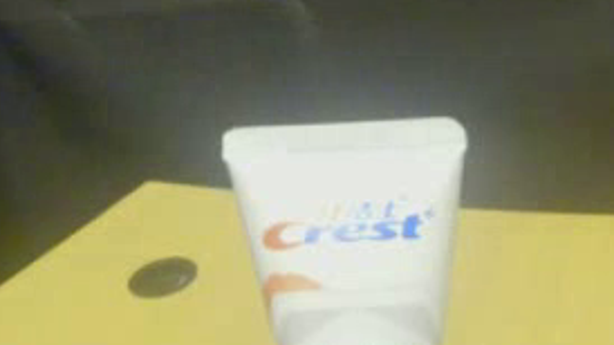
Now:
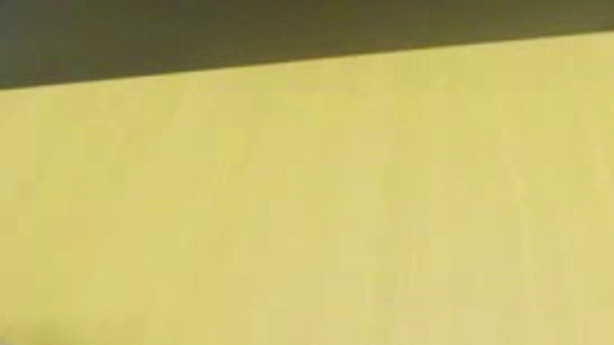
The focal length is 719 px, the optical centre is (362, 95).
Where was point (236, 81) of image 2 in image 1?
out of view
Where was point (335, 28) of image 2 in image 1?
out of view
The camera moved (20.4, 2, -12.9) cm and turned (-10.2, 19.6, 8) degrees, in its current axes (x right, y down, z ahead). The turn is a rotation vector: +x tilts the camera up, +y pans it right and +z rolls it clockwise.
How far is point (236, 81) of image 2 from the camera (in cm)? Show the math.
In image 1: out of view, so can't triangulate
Depth by eye: about 62.9 cm
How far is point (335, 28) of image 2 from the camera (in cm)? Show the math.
In image 1: out of view, so can't triangulate
Depth by eye: about 66.2 cm
